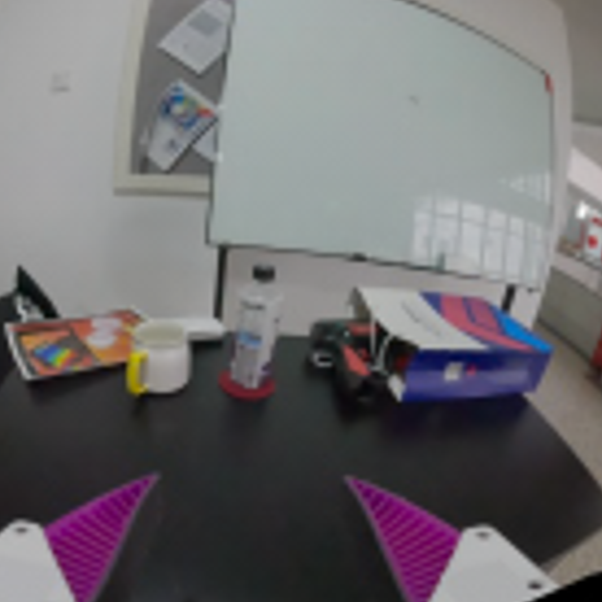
- lens-to-point at (58,468) distance: 346mm
- the point at (281,63) distance from viewpoint: 890mm
- depth at the point at (133,115): 1157mm
- farther from viewpoint the point at (338,181) vs the point at (102,368): The point at (338,181)
- estimated depth of the point at (482,67): 1000mm
